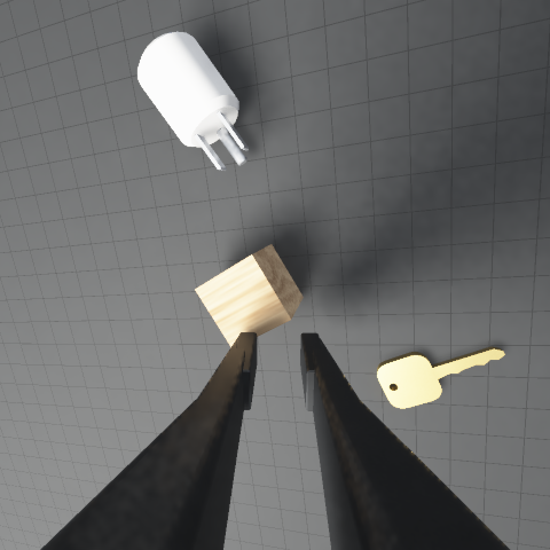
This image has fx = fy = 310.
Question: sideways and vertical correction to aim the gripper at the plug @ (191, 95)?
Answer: 32 mm left, 99 mm up

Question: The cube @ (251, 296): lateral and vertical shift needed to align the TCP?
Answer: 11 mm left, 23 mm up

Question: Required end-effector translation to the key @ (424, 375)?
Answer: 68 mm right, 18 mm down, 10 mm forward

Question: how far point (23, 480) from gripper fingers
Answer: 264 mm

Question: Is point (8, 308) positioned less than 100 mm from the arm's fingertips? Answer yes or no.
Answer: no

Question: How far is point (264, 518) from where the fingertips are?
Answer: 135 mm

